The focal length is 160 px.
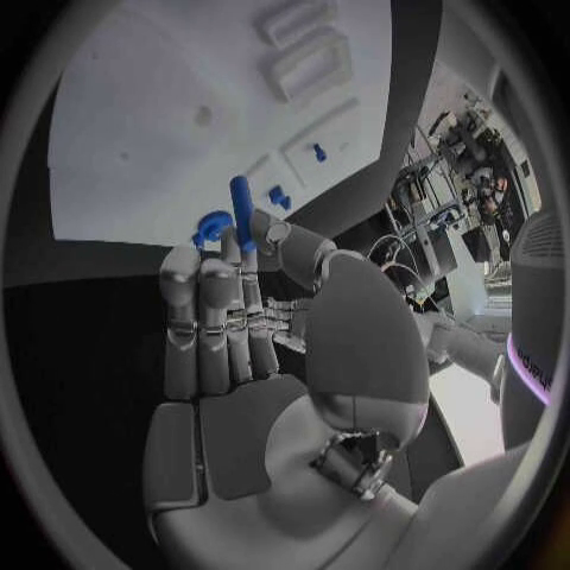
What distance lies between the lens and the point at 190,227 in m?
0.237

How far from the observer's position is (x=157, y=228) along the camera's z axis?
0.196 m

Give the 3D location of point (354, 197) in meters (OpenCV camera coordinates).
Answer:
(0.215, -0.201, 0.409)

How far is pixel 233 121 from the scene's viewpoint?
0.123 meters

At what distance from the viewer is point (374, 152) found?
24.0 centimetres

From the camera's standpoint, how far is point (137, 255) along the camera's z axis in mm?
225

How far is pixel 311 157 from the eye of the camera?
0.207 m

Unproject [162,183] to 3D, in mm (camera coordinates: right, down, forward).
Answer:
(-138, -94, 141)

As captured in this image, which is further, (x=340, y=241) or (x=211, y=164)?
(x=340, y=241)

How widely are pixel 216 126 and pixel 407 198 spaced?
161.9 centimetres

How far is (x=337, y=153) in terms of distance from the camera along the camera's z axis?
0.216 m

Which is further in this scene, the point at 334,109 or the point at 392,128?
the point at 392,128

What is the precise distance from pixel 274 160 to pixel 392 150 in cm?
26.9

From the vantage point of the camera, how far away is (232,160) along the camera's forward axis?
167 mm

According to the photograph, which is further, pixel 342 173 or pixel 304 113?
pixel 342 173

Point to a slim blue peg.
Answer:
(242, 213)

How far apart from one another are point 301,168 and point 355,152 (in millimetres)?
109

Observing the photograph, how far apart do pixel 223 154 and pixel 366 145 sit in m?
0.237
